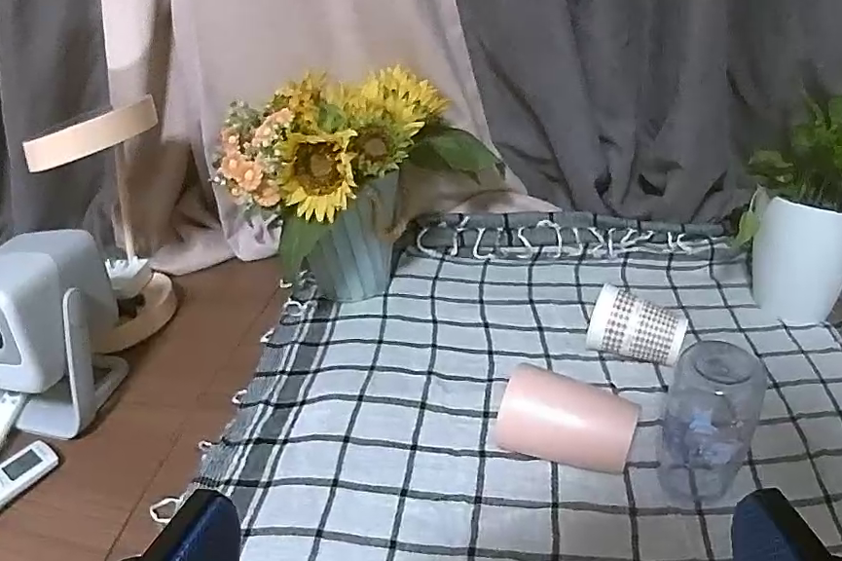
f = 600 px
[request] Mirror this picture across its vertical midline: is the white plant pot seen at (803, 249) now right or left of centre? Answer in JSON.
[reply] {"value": "left"}
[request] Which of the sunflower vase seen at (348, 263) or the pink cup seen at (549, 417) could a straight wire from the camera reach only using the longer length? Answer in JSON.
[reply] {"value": "the sunflower vase"}
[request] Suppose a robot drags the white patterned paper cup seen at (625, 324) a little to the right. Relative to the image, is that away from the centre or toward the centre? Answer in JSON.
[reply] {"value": "away from the centre"}
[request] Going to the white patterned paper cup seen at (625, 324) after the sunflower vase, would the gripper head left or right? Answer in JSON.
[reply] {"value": "right"}
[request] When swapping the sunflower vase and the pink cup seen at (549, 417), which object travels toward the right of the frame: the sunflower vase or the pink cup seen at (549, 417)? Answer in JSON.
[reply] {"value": "the sunflower vase"}
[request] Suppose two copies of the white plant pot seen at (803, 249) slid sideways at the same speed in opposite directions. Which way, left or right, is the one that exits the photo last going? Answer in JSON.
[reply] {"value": "left"}
